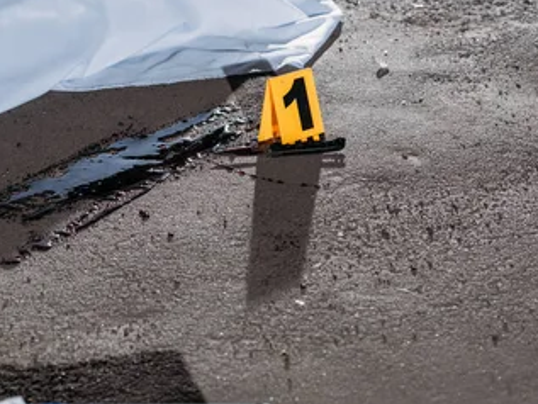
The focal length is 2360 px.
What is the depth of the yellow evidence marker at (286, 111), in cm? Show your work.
Edges: (292, 71), (292, 145)
Physical size parallel to the image plane ~ 24.8 cm
Size in pixels = 145 - 71 = 74 px
Depth = focal length * physical size / size in pixels = 2360 * 24.8 / 74 = 790.9 cm
